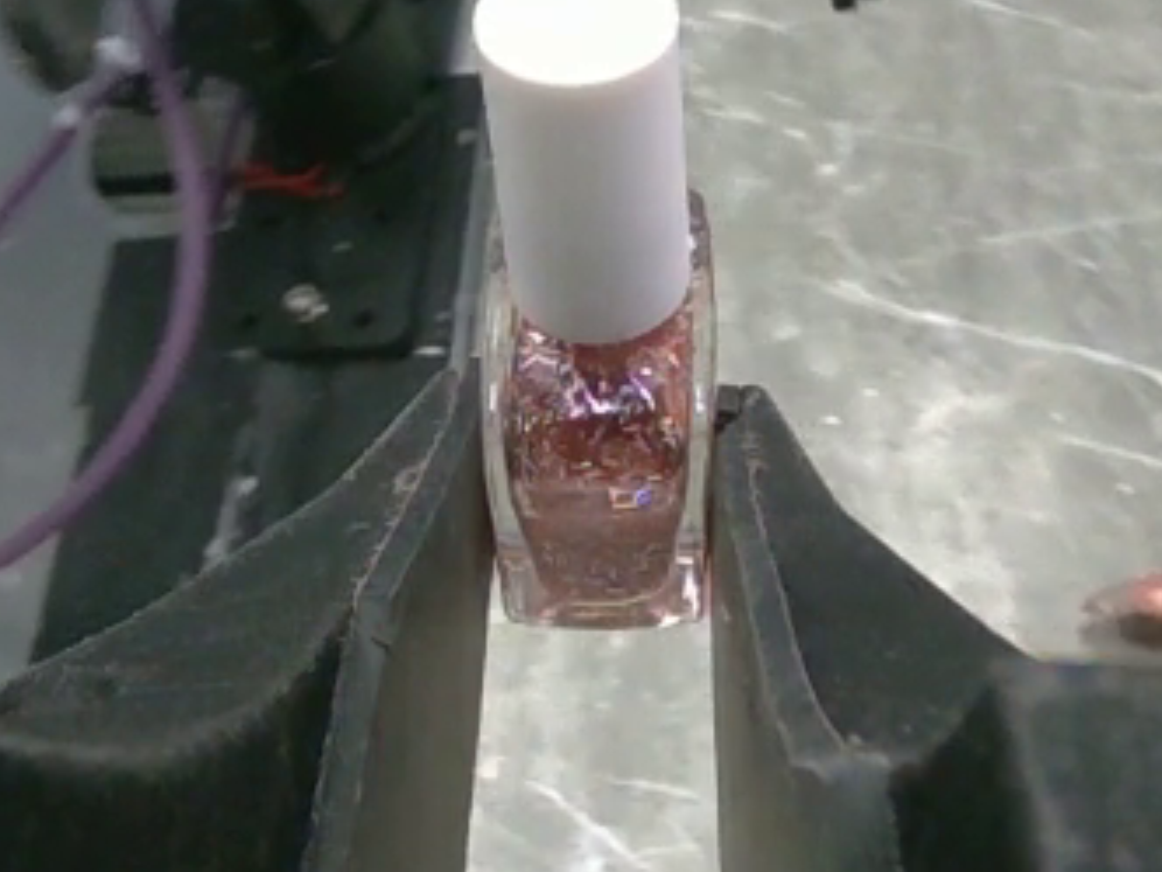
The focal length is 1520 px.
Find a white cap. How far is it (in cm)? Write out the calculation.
Position in the image: (579, 5)
Edges: (491, 152), (680, 141)
Apparent size = √((680 - 491)² + (152 - 141)²) = 189 px
Physical size ≈ 1.5 cm
Depth = focal length × physical size / apparent size = 1520 × 1.5 / 189 = 12.1 cm
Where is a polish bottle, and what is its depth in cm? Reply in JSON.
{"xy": [600, 369], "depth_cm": 13.0}
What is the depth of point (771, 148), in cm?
53.2
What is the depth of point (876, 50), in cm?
54.9
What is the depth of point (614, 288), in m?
0.124
